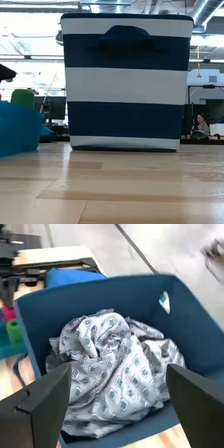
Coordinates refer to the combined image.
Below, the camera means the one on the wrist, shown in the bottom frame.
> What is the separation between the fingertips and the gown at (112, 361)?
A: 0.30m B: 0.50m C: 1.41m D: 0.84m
A
